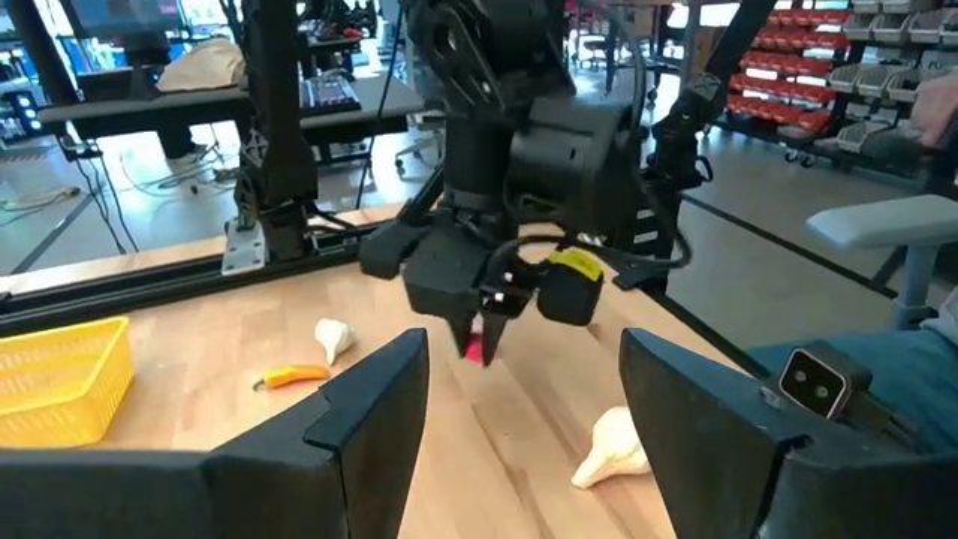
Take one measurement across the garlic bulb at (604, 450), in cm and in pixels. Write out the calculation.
True size ≈ 3.7 cm
Opposite edges: (597, 420), (611, 475)
Apparent size = √((611 − 597)² + (475 − 420)²) = 57 px
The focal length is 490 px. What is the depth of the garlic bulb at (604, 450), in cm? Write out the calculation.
Distance = focal length × true size / apparent size = 490 × 3.7 / 57 = 31.8 cm
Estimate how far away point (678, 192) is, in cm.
79.4
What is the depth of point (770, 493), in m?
0.06
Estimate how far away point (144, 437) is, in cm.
39.1
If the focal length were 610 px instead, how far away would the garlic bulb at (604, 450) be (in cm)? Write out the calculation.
Distance = focal length × true size / apparent size = 610 × 3.7 / 57 = 39.6 cm
